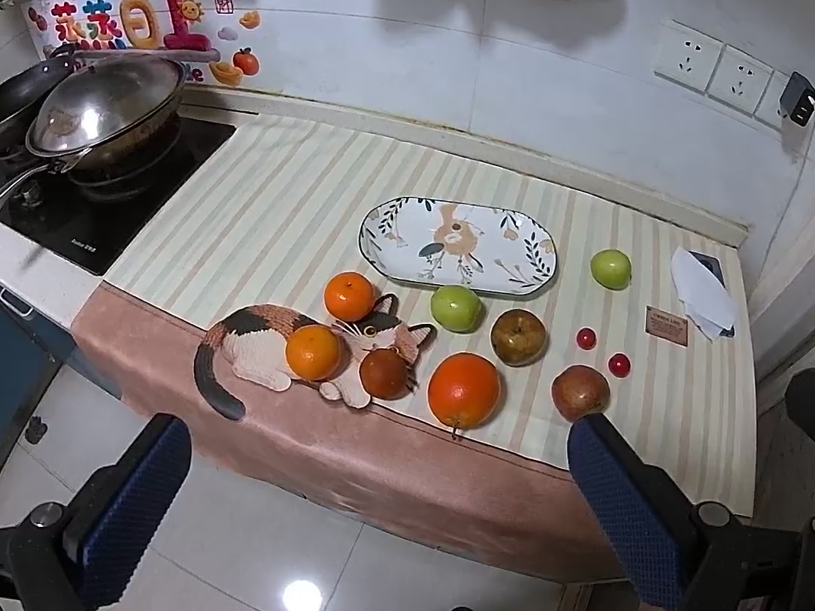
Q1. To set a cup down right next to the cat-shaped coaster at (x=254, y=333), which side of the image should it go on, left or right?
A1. Left

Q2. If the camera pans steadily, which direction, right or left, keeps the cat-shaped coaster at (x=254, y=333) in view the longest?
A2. Left

